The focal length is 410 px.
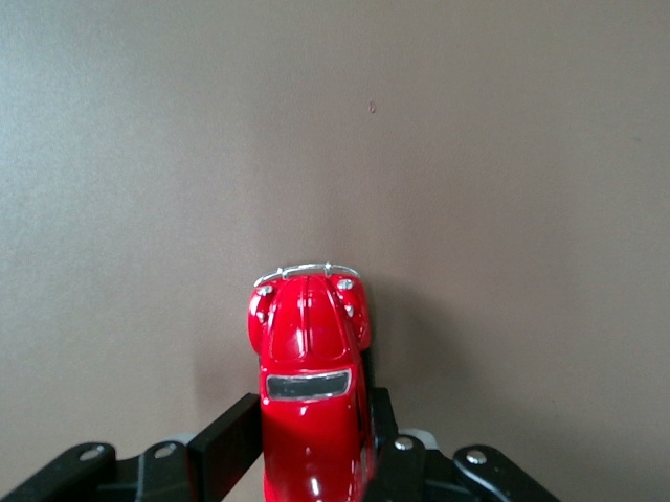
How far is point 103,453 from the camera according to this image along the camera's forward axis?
0.353 ft

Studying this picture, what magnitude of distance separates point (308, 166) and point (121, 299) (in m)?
0.10

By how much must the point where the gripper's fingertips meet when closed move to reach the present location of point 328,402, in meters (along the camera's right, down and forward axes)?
(0.007, -0.014, -0.030)

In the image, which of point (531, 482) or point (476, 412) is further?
point (476, 412)

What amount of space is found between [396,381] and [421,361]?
0.01m

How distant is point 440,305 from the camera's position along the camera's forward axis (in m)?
0.17

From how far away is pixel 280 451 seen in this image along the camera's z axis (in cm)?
13.5

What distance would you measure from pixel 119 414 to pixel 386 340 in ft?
0.38

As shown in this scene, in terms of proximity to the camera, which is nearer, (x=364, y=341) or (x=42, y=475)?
(x=42, y=475)

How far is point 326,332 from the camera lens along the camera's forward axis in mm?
139

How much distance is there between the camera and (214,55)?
0.17 metres

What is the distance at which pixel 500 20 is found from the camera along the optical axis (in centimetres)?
17.1

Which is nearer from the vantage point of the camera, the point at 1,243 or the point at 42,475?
the point at 42,475

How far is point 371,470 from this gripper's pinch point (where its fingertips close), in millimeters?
34

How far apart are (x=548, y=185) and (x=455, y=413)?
0.341 feet

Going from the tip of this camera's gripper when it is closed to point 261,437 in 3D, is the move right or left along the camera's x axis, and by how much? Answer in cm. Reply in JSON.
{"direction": "left", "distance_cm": 1.8}

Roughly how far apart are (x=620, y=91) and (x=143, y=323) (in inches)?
8.80

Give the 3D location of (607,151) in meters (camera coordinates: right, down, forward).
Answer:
(0.115, -0.045, 0.171)

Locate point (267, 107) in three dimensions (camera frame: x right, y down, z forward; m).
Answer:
(-0.030, -0.062, 0.169)

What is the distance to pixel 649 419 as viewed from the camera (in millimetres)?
171

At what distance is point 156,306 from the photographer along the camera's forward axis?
0.17m

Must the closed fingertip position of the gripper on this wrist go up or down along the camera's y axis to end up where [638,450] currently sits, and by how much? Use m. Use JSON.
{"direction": "down", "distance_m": 0.020}

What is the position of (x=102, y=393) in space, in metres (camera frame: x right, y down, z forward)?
(-0.098, 0.057, 0.167)

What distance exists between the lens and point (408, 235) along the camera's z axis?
0.17 m

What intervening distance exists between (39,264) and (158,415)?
0.263 ft
